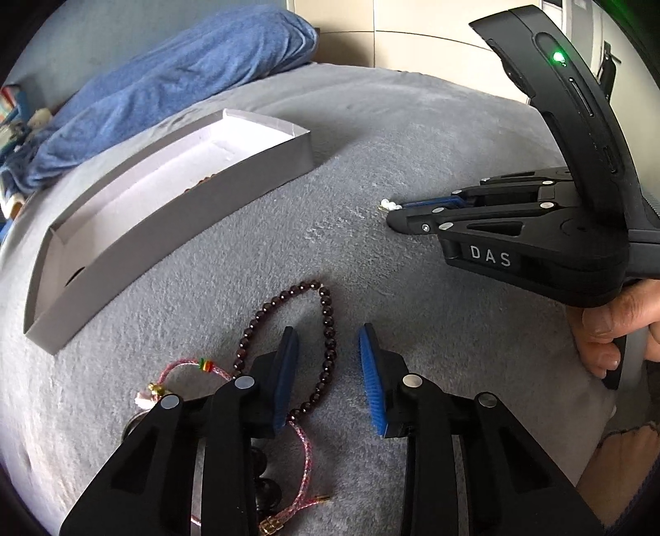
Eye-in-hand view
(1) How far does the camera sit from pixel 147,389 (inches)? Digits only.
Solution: 3.9
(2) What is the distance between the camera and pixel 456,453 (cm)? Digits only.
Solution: 7.6
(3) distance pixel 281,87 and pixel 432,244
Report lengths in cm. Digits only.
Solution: 61.5
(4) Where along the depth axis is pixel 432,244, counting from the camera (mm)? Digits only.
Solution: 149
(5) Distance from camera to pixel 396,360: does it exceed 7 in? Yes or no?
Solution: No.
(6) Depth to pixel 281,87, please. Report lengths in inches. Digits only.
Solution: 20.3
